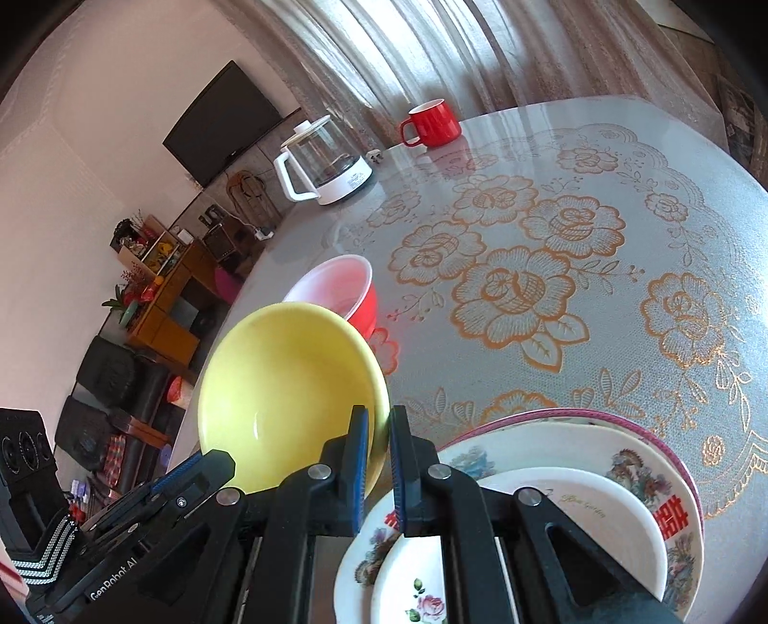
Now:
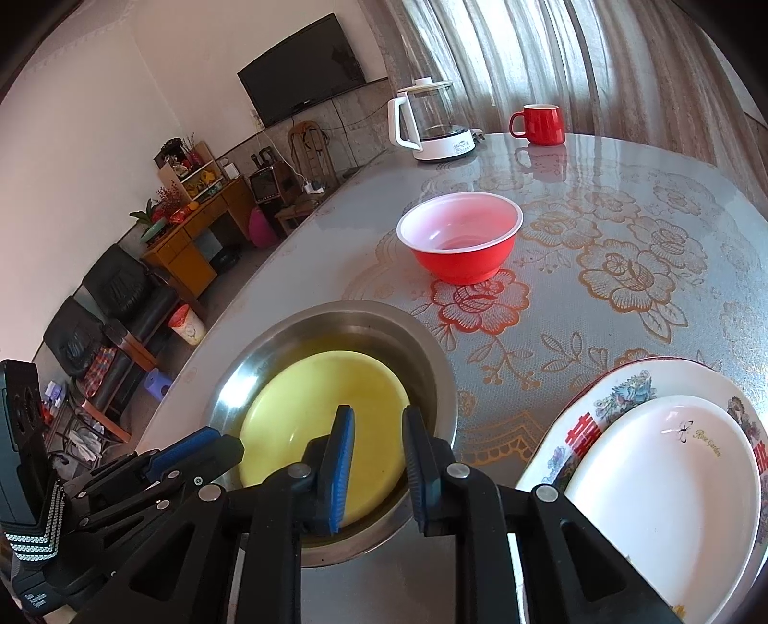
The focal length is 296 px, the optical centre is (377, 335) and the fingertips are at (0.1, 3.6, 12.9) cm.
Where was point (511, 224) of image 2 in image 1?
[364, 290]
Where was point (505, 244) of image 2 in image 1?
[363, 308]
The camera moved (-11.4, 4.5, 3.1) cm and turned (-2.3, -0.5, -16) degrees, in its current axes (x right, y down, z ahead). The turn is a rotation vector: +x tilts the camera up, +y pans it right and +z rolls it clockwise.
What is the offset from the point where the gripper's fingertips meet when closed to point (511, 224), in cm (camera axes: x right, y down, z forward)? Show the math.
Same point in image 1: (364, 290)
Lens distortion: too large to triangulate
Depth ≈ 22.9 cm
Right of the camera ≈ 11.9 cm
Down from the camera ≈ -9.8 cm
From the fingertips = (right, down, depth) - fingertips = (11.9, -9.8, 22.9) - (0.1, 3.6, 12.9) = (11.8, -13.4, 10.0) cm
Between the fingers? no
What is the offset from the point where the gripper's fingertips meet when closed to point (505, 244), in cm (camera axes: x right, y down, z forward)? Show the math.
Same point in image 1: (363, 308)
Lens distortion: too large to triangulate
Depth ≈ 20.9 cm
Right of the camera ≈ 10.0 cm
Down from the camera ≈ -7.1 cm
From the fingertips = (right, down, depth) - fingertips = (10.0, -7.1, 20.9) - (0.1, 3.6, 12.9) = (9.9, -10.7, 8.0) cm
Between the fingers? no
